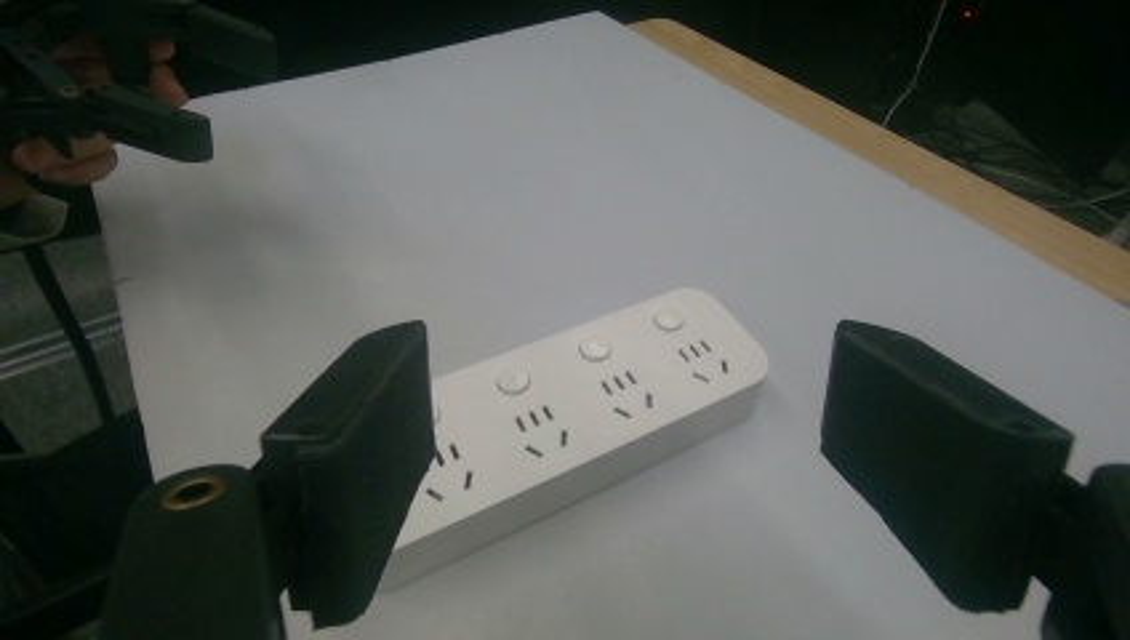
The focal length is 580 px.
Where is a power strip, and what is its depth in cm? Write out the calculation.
Location: (574, 409)
Opposite edges: (515, 350), (584, 494)
Size in pixels = √((584 − 515)² + (494 − 350)²) = 160 px
Real size ≈ 7.2 cm
Distance from the camera = focal length × real size / size in pixels = 580 × 7.2 / 160 = 26.1 cm
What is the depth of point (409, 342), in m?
0.091
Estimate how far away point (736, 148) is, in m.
0.469
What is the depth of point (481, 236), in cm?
38.1
